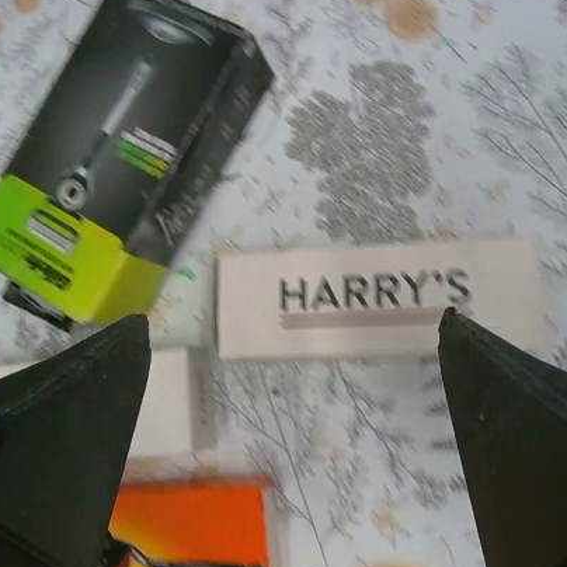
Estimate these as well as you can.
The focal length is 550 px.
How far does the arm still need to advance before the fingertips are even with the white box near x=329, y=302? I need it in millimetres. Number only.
82
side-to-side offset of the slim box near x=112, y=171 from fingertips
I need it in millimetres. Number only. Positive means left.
+101
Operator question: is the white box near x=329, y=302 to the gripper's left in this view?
no
